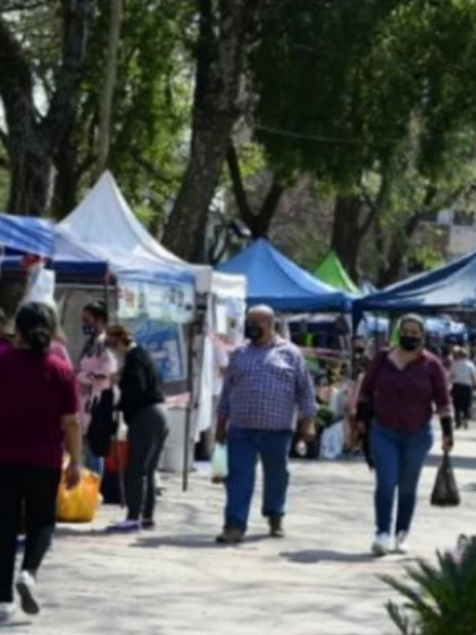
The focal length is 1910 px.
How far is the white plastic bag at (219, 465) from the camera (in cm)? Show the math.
Endpoints: (219, 442), (219, 482)
Real span ~ 39.3 cm
Apparent span = 482 - 442 = 40 px
Depth = focal length * real span / apparent span = 1910 * 39.3 / 40 = 1876.6 cm
